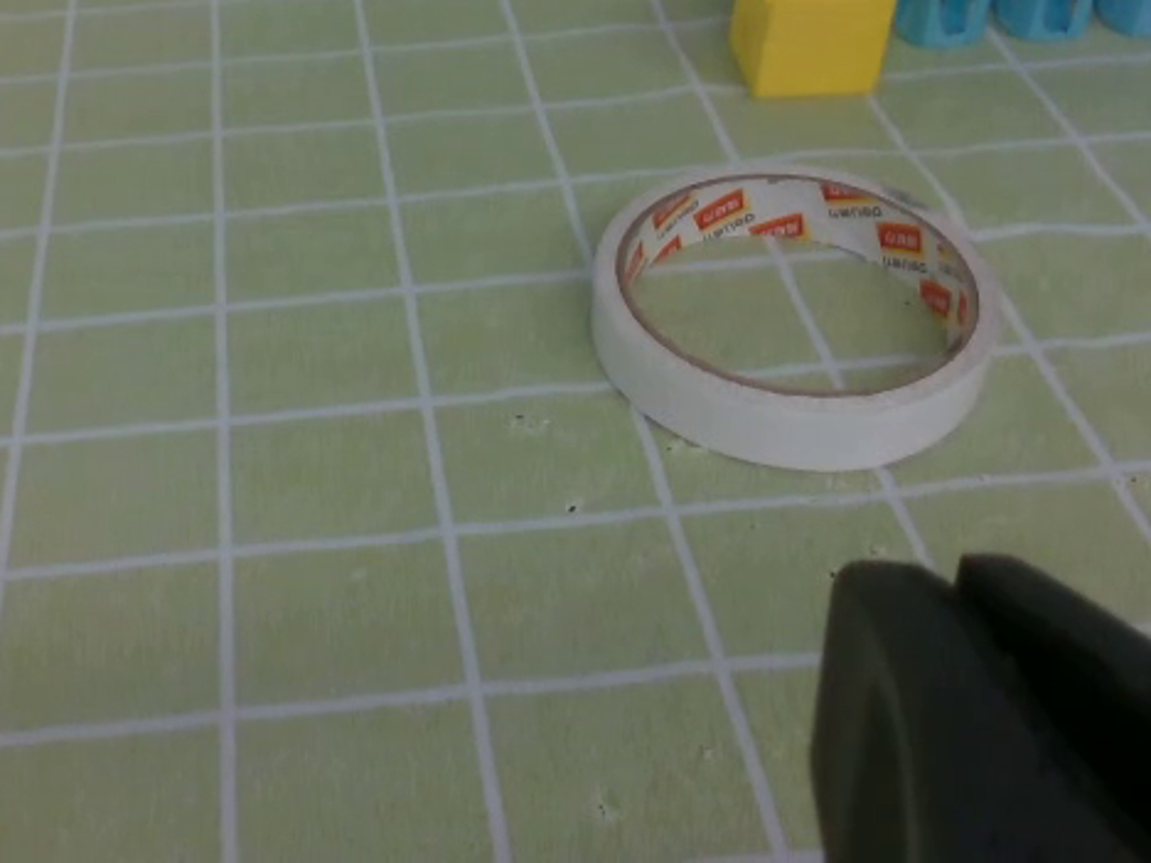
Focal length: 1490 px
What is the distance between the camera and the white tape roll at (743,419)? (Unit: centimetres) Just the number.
34
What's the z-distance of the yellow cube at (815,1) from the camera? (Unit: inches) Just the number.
17
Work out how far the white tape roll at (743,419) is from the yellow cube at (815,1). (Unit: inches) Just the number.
6
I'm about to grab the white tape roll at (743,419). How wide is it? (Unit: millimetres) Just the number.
94
